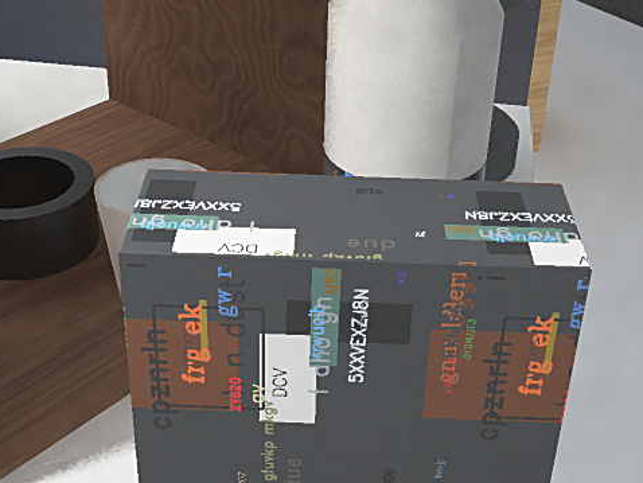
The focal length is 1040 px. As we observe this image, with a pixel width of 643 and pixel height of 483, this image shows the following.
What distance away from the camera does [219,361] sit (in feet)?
1.239

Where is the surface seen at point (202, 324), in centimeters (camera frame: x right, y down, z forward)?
(-4.2, 2.9, 36.9)

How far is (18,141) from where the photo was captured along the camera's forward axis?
87.6 centimetres

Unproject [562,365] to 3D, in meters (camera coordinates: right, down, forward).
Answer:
(0.087, 0.044, 0.375)

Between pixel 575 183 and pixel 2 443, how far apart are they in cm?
222.3

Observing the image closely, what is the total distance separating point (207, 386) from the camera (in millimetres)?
384

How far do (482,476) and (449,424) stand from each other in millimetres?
30

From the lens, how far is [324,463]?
403mm

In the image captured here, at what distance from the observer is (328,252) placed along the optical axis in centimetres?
35.6

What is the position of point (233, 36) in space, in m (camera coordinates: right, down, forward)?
(-0.069, -0.160, 0.817)

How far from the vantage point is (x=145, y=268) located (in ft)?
1.171

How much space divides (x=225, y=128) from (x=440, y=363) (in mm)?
525

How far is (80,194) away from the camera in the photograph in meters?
0.709

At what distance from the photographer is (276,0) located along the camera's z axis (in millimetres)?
773

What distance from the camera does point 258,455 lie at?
402mm
